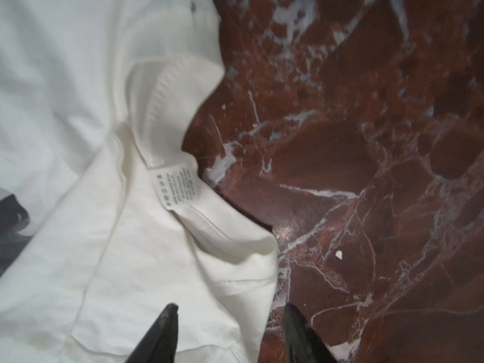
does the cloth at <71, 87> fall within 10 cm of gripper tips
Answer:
no
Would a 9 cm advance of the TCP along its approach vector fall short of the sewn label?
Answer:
no
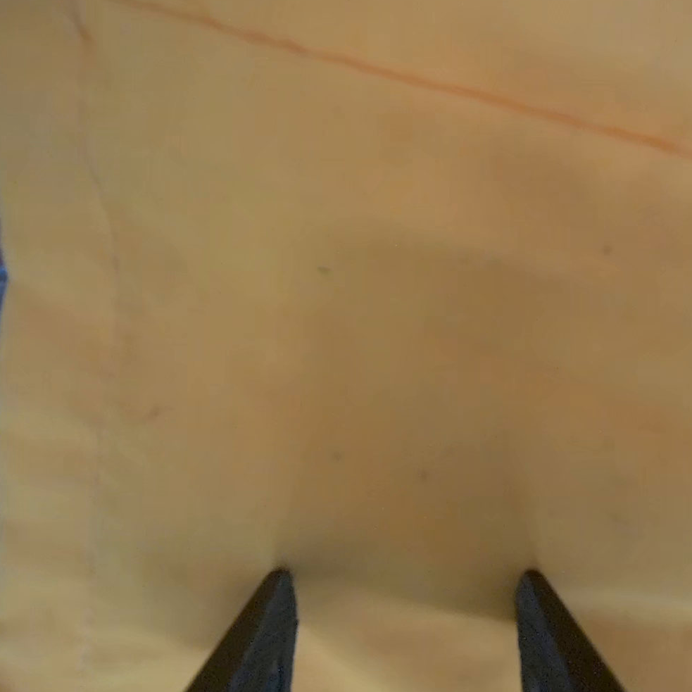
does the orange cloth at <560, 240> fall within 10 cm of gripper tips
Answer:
yes
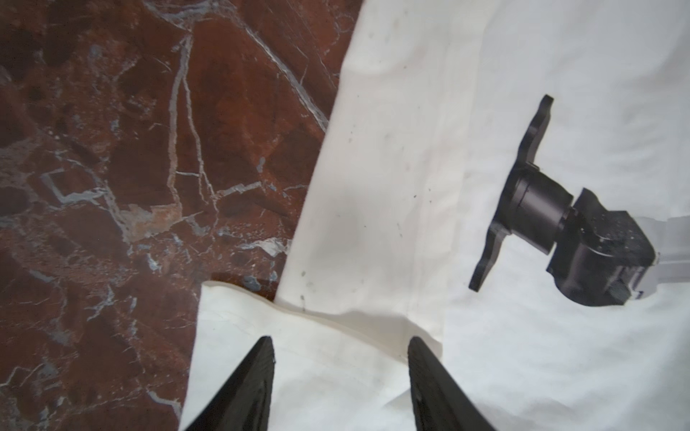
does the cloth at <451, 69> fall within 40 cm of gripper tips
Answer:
yes
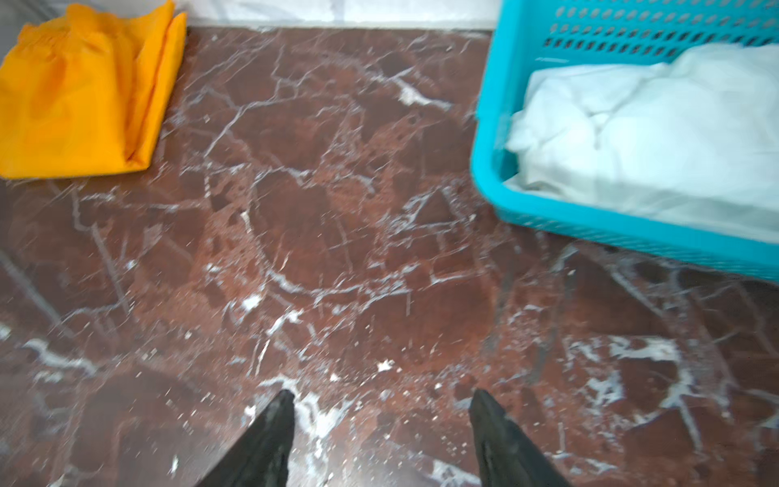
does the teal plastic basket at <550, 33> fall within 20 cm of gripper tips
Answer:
no
